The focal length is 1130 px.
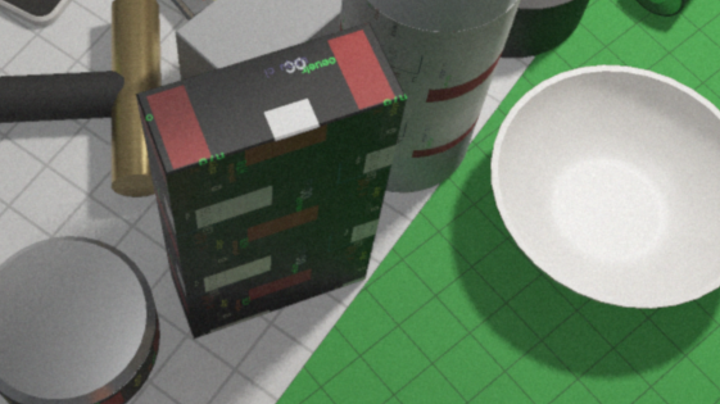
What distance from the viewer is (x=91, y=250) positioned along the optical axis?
53.0 cm

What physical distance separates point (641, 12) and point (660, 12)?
11mm

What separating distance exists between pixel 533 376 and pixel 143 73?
0.819 ft

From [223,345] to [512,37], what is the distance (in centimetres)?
22.7

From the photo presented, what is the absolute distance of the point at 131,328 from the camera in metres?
0.515

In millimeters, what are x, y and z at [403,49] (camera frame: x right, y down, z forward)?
(18, -64, 475)

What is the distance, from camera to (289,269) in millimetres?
517

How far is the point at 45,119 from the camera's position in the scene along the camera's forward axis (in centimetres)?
58.5

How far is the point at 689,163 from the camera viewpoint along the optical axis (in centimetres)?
60.2

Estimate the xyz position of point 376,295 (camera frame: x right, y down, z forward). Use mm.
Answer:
(8, 47, 572)

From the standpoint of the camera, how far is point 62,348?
0.508m

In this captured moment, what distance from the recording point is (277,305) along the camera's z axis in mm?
555

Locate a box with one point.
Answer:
(272, 175)

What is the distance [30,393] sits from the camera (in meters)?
0.498

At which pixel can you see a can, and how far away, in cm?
(67,330), 51.2 cm
